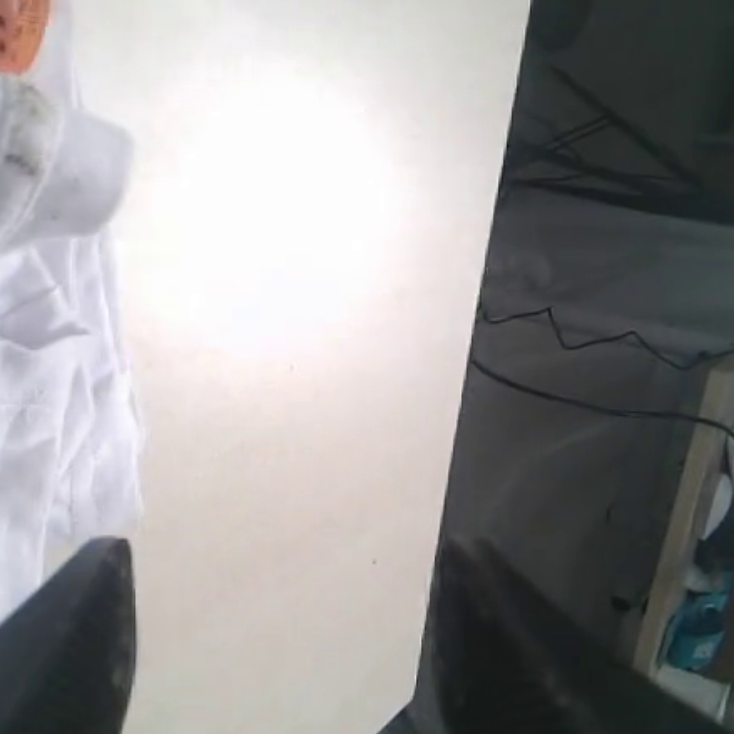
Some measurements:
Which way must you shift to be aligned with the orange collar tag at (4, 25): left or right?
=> Going by the photo, left.
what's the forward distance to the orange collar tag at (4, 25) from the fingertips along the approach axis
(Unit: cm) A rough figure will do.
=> 9 centimetres or so.
